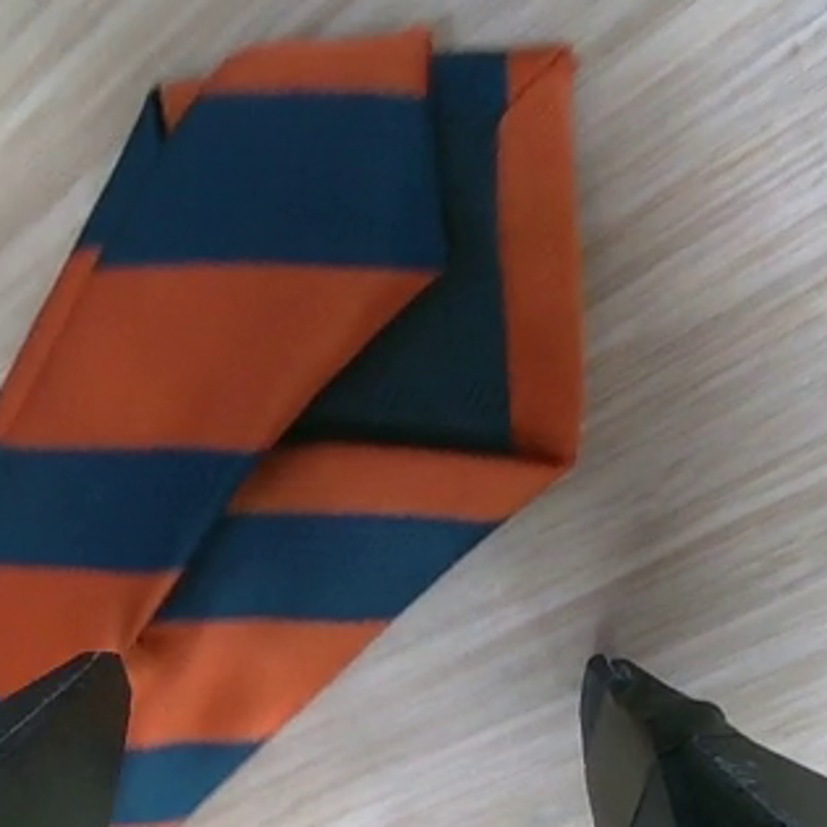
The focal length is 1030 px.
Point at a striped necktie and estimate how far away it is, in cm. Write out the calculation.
Position in the image: (297, 375)
Edges: (29, 337), (470, 549)
Span in the image = √((470 - 29)² + (549 - 337)²) = 489 px
Physical span ≈ 6.8 cm
Depth = focal length · physical span / span in the image = 1030 · 6.8 / 489 = 14.3 cm
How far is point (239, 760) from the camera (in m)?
0.169
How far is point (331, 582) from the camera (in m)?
0.148
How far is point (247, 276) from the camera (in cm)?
13.0
